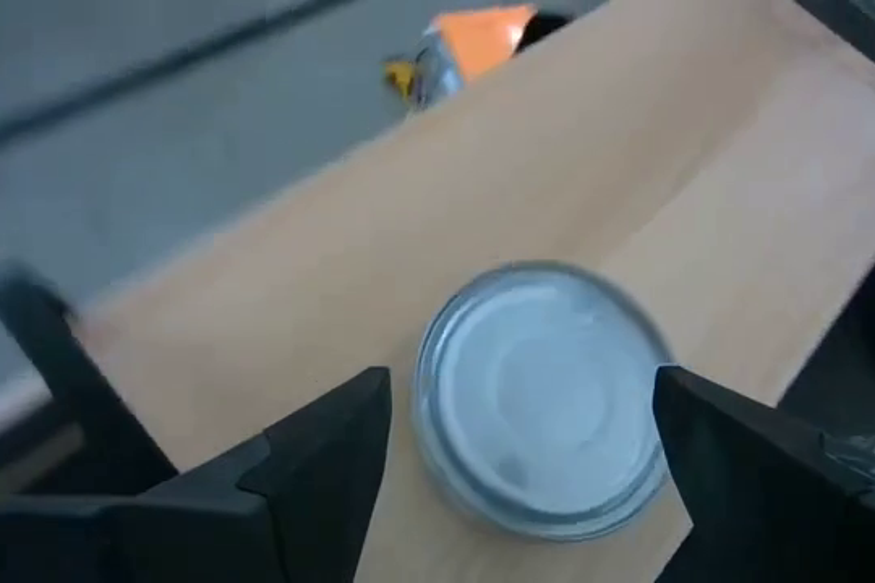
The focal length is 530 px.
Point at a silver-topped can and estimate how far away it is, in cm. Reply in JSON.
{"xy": [542, 397], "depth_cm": 18.0}
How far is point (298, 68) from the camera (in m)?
1.407
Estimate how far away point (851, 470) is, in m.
0.063
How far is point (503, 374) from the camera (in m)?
0.180
